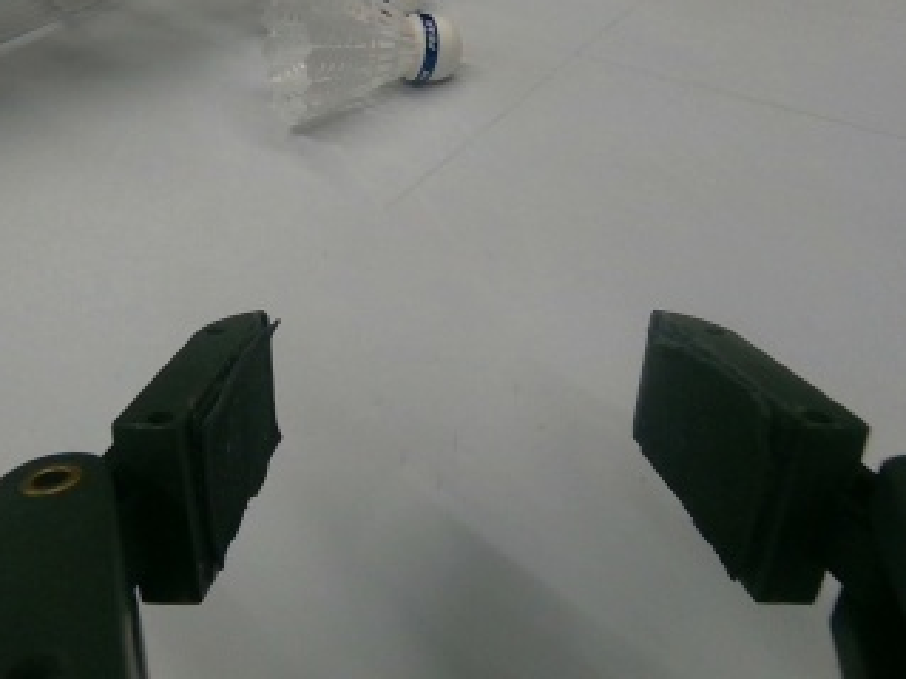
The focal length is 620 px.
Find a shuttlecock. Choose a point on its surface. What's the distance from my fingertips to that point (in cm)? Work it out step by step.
Where the fingertips would meet: at (456, 373), depth: about 11.2 cm
Shuttlecock: at (347, 46), depth: about 21.9 cm
Forward = object depth - fingertip depth = 21.9 - 11.2 = 10.7 cm
Right of the fingertips: about -3.0 cm
Down from the fingertips: about -11.0 cm
Total distance = sqrt(forward^2 + right^2 + down^2) = sqrt(10.7^2 + (-3.0)^2 + (-11.0)^2) = 15.6 cm
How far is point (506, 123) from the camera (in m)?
0.240
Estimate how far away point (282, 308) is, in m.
0.182
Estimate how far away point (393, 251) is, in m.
0.195
